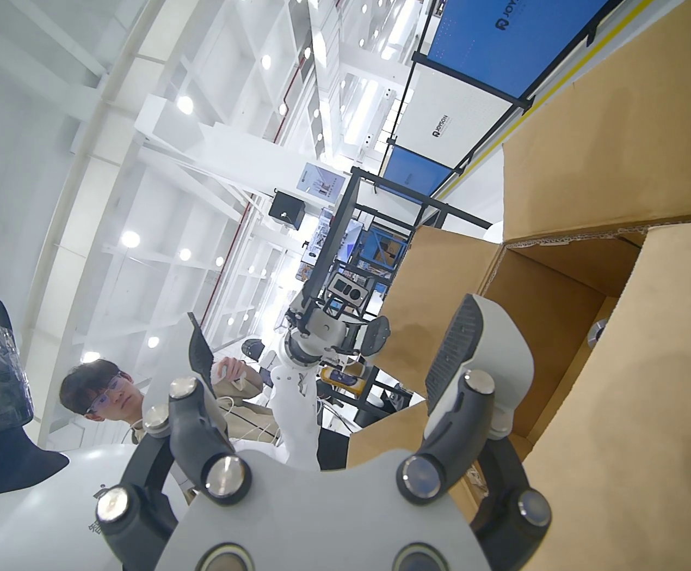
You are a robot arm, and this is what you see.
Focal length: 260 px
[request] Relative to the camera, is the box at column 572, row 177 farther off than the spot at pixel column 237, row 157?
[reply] nope
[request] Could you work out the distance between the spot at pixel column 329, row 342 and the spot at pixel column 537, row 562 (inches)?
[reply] around 10.9 in
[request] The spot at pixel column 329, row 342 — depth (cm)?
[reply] around 36.3 cm
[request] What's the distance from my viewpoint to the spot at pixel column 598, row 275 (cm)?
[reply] around 27.9 cm
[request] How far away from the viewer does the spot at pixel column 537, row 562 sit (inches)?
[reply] around 5.0 in
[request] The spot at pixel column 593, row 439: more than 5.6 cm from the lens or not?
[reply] yep
